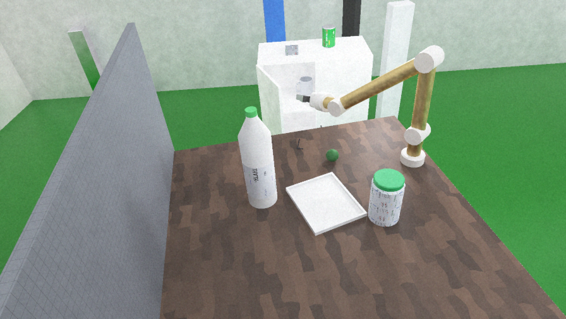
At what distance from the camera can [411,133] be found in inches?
43.11

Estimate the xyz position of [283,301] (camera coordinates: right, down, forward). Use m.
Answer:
(0.002, 0.326, 0.824)

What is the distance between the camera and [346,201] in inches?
41.59

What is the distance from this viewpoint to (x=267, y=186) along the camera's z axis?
101.4 cm

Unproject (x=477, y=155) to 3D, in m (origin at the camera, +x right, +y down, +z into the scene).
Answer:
(1.422, -0.030, 2.624)

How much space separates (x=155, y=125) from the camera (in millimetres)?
1087

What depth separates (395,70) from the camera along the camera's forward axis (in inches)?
40.54

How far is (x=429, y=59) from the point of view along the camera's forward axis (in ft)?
3.094

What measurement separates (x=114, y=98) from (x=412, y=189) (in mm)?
842

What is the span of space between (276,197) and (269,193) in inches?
2.29

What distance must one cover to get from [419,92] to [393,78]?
0.082m

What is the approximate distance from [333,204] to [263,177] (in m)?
0.227

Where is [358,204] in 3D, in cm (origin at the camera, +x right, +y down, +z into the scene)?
(21.7, 13.0, 103.1)

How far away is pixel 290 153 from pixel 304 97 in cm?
21.8

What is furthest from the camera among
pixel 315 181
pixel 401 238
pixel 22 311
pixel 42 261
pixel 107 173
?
pixel 315 181

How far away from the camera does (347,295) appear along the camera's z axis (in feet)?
2.705

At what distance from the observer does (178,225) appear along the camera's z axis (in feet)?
3.378

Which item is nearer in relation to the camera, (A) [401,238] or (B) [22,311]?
(B) [22,311]

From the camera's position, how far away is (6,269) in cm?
37.6

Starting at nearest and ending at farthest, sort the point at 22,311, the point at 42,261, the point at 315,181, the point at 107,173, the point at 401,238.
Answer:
the point at 22,311, the point at 42,261, the point at 107,173, the point at 401,238, the point at 315,181

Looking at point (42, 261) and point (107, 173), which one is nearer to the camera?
point (42, 261)

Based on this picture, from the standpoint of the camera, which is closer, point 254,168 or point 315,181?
point 254,168

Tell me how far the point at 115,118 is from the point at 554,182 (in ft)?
8.801
